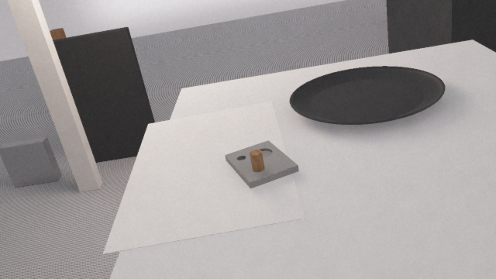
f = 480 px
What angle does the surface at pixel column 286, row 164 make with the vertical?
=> About 89 degrees.
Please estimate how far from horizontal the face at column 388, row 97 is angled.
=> About 0 degrees.
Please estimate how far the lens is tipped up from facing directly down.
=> About 65 degrees.
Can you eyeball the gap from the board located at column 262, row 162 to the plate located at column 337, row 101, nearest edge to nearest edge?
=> About 0.085 m.
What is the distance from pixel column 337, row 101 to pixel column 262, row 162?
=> About 0.276 m.
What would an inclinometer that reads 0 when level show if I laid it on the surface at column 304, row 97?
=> About 20 degrees.
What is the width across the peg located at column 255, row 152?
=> About 0.018 m.
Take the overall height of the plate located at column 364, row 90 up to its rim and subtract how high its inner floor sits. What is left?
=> About 0.015 m.
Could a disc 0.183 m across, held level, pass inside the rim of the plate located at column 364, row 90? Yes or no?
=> Yes.
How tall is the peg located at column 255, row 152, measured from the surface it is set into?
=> About 0.028 m.
